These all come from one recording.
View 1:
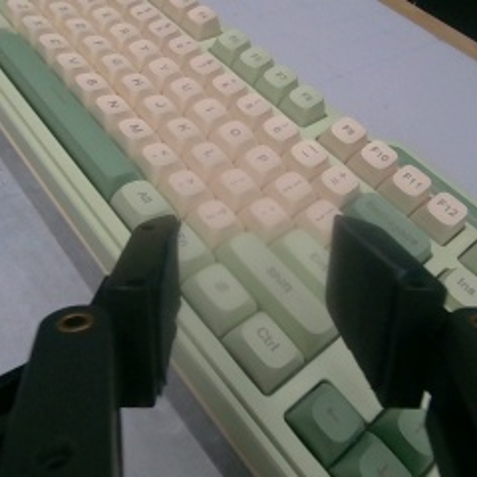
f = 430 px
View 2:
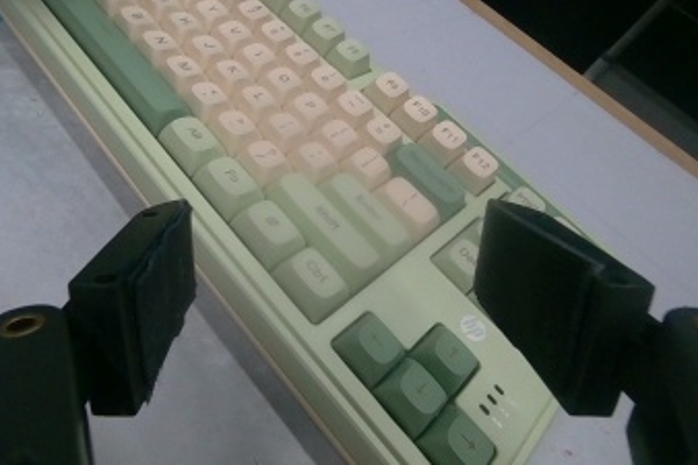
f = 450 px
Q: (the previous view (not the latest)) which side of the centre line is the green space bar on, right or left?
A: left
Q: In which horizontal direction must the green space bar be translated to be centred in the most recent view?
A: right
